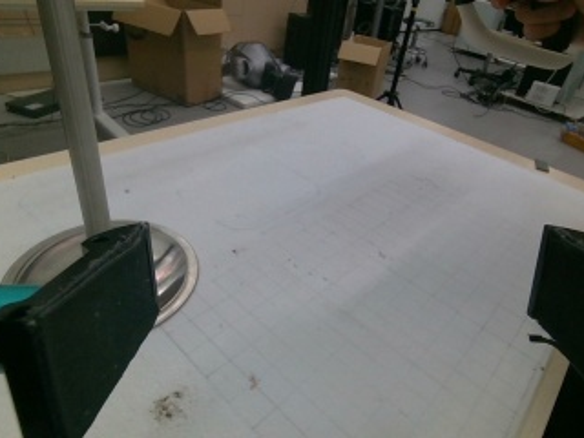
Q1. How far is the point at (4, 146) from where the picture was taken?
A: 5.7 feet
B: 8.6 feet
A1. A: 5.7 feet

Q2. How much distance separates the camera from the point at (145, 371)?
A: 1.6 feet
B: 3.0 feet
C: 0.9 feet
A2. C: 0.9 feet

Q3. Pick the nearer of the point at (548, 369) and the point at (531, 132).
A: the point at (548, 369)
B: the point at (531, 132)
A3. A: the point at (548, 369)

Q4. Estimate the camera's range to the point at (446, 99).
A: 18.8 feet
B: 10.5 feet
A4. B: 10.5 feet

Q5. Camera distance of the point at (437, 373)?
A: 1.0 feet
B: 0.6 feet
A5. A: 1.0 feet

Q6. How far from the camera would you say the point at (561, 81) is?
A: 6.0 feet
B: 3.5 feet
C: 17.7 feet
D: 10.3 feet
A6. D: 10.3 feet

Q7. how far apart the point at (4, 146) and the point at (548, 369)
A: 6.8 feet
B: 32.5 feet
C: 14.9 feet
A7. A: 6.8 feet

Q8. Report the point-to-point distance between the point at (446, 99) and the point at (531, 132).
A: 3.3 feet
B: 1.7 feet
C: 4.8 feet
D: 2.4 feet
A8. D: 2.4 feet

